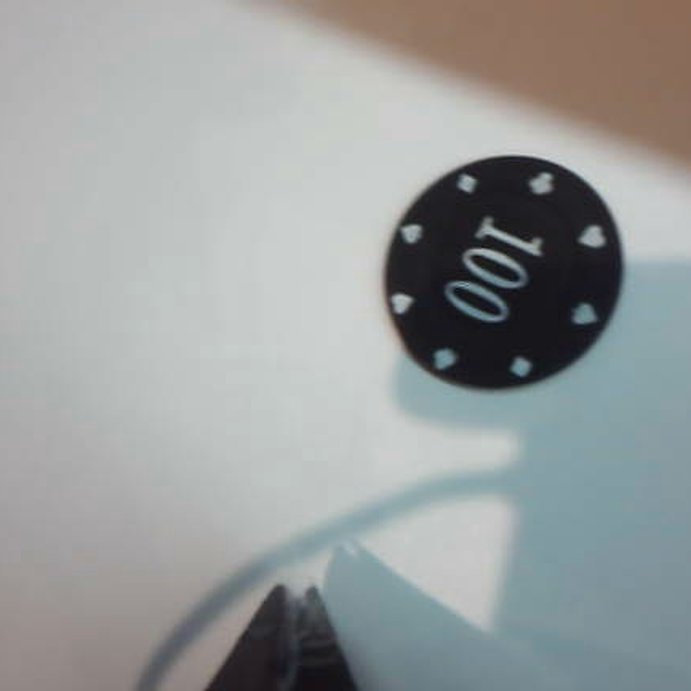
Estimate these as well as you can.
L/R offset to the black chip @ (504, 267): Right by 0.031 metres.
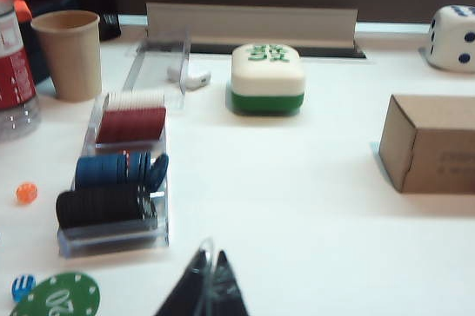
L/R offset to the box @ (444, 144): Right by 0.170 metres.
